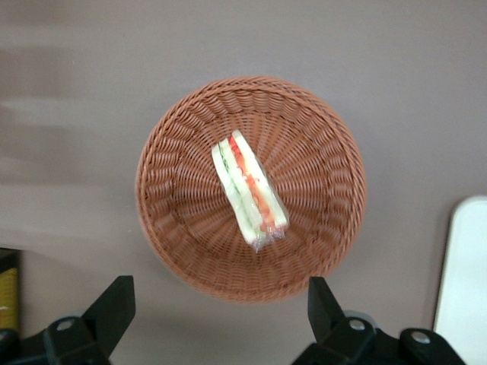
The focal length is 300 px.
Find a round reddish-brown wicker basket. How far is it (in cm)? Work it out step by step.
Position in the image: (305, 147)
Edges: (137, 205), (363, 173)
Span in pixels = sqrt((363 - 137)^2 + (205 - 173)^2) = 228 px
Actual span ≈ 28.9 cm
Depth = focal length * actual span / span in pixels = 300 * 28.9 / 228 = 38.0 cm
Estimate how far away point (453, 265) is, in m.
0.430
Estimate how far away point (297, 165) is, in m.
0.405
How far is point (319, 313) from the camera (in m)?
0.124
